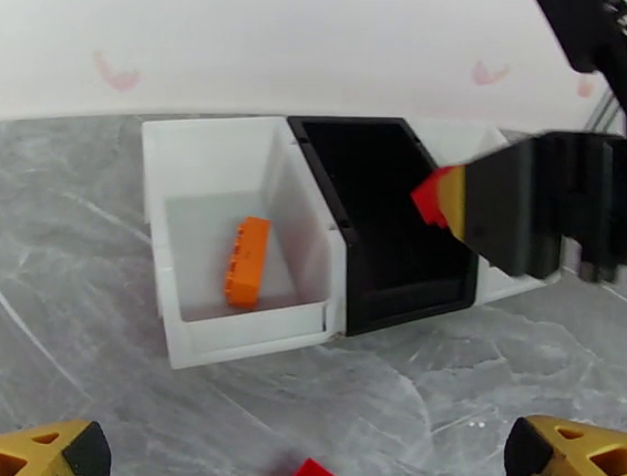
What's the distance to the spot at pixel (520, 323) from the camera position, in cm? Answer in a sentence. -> In this image, the depth of the spot at pixel (520, 323) is roughly 39.9 centimeters.
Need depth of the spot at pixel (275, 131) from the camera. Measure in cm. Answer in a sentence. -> Relative to the camera, the spot at pixel (275, 131) sits at a depth of 37.7 centimeters.
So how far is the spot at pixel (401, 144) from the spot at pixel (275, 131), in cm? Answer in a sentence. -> Taking depth into account, the spot at pixel (401, 144) and the spot at pixel (275, 131) are 12.1 centimeters apart.
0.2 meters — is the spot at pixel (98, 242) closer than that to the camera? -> No
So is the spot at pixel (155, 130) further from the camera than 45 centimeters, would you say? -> No
